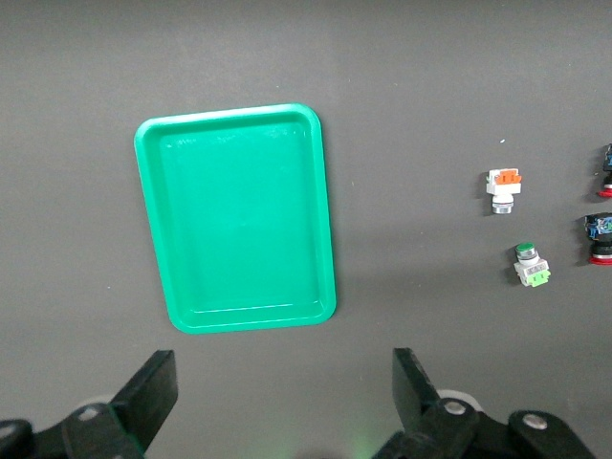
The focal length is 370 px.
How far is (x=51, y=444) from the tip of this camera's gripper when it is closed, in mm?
88

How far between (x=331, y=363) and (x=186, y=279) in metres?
0.279

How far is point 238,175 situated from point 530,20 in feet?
1.507

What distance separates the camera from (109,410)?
10.9 centimetres

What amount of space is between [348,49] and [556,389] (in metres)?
0.660

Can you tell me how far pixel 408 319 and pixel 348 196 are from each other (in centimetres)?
22.9

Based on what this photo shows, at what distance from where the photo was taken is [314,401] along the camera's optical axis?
0.649 metres

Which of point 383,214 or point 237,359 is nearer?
point 383,214

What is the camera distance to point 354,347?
62.3 centimetres

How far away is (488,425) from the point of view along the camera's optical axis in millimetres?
105

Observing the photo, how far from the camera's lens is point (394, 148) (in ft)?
1.788

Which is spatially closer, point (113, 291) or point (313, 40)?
point (313, 40)

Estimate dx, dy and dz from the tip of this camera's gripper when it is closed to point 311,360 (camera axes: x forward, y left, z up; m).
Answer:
(0.465, -0.014, -0.155)

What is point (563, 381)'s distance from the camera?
63.5cm

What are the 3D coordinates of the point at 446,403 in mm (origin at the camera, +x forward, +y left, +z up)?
(110, -41, -51)

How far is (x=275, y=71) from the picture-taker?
0.521 m

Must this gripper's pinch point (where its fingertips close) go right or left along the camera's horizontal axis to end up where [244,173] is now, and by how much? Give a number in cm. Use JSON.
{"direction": "left", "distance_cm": 8.6}

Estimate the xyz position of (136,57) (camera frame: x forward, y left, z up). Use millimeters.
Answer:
(518, 243, 248)

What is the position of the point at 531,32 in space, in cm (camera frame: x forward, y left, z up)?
(50.6, -30.6, 27.6)

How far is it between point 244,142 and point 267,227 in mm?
131

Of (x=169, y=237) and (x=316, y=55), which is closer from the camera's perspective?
(x=316, y=55)

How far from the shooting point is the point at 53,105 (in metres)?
0.534

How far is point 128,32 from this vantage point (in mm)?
510

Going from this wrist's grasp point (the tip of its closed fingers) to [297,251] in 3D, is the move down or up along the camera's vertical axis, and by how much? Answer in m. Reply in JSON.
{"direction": "up", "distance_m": 0.033}

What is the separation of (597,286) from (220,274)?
0.608 m
